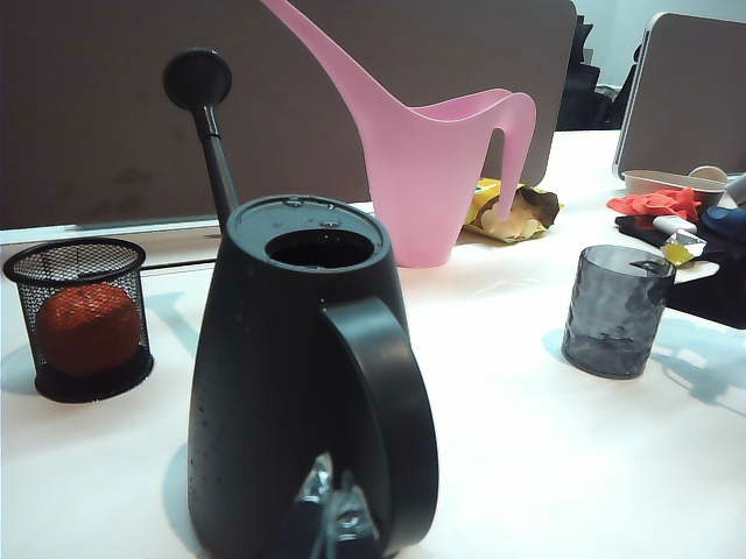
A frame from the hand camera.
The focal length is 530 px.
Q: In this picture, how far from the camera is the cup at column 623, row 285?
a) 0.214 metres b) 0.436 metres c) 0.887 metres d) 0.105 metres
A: b) 0.436 metres
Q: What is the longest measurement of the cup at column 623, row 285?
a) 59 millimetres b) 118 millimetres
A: b) 118 millimetres
